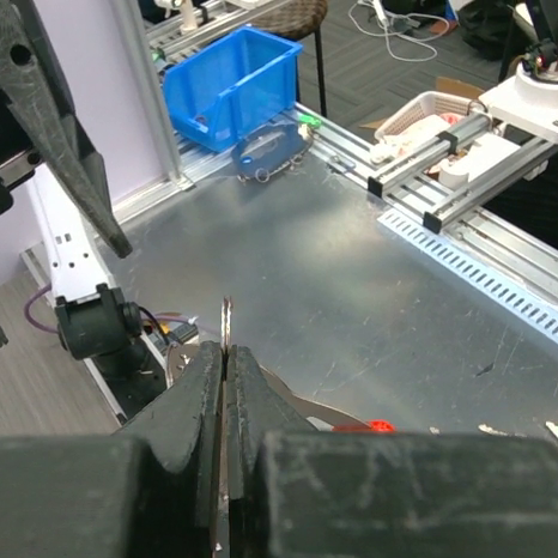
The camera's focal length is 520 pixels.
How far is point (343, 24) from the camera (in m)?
2.967
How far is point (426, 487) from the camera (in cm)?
3.3
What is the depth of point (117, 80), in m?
0.770
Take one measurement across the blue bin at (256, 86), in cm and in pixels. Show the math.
Actual span ≈ 18.6 cm
Edge pixels: (212, 43), (260, 124)
Span in pixels = sqrt((260 - 212)^2 + (124 - 43)^2) = 94 px
